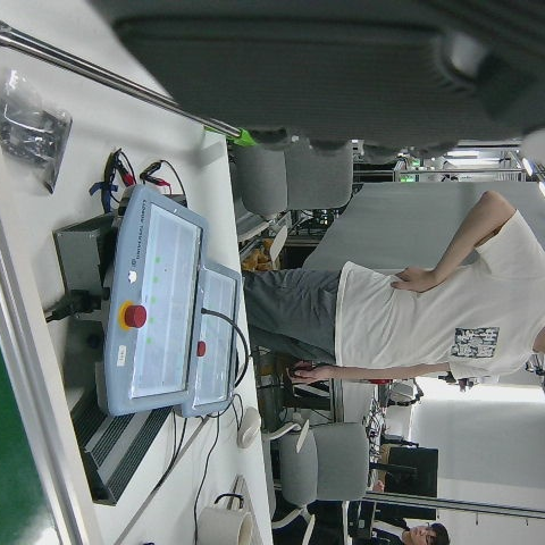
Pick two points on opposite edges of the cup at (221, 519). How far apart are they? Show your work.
Real size ≈ 10.5 cm
Endpoints: (199, 519), (252, 519)
Apparent size = 252 - 199 = 53 px
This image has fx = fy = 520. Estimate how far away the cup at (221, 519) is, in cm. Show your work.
Depth = focal length · real size / apparent size = 520 · 10.5 / 53 = 103.0 cm
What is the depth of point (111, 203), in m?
0.757
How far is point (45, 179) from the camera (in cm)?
64.0
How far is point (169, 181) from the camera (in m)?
0.919
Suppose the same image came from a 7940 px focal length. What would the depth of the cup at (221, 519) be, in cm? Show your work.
Depth = focal length · real size / apparent size = 7940 · 10.5 / 53 = 1573.0 cm
